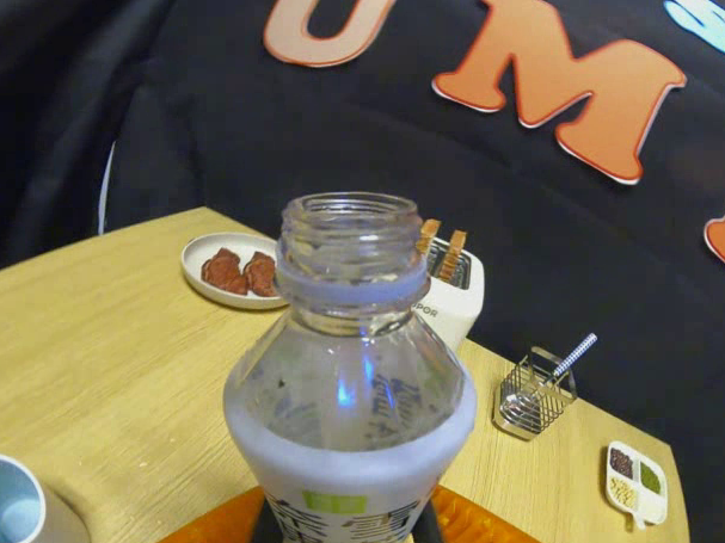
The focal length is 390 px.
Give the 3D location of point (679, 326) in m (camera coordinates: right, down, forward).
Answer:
(0.525, 0.076, 0.486)

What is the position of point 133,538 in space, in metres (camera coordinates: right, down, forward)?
(-0.174, 0.221, 0.187)

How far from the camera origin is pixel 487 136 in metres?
0.56

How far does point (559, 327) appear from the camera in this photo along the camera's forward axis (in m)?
0.59

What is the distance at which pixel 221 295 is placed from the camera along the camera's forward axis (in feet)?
1.69

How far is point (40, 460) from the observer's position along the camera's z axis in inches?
8.27

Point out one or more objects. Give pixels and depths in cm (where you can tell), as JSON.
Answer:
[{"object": "bottle", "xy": [349, 409], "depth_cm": 7.4}, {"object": "small divided dish", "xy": [636, 483], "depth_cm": 36.5}, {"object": "wire basket", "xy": [532, 398]}, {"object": "table", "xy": [53, 359], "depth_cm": 32.2}, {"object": "white toaster", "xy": [455, 294], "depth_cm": 39.5}]

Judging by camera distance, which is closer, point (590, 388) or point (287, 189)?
point (590, 388)

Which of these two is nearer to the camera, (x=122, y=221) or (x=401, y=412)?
(x=401, y=412)

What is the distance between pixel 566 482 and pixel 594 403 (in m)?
0.27

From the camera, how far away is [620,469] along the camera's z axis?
0.39m

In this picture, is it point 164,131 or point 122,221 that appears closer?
point 164,131

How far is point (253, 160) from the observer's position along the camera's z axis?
791 mm

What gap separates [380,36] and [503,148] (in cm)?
32.5

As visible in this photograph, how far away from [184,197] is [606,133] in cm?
91.4

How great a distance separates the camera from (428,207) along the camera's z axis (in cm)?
64.6

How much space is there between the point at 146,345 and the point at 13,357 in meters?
0.17

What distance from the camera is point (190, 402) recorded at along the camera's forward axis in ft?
1.13
